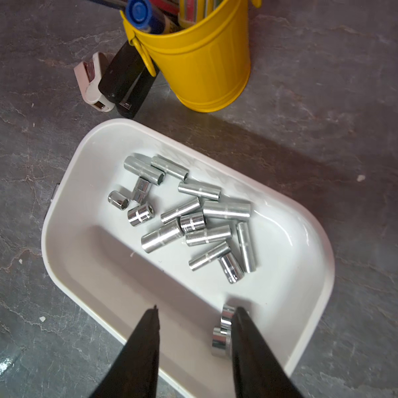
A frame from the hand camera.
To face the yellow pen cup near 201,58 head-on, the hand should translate 6 mm right and 100 mm up.
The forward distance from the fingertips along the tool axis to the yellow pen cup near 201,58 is 144 mm.
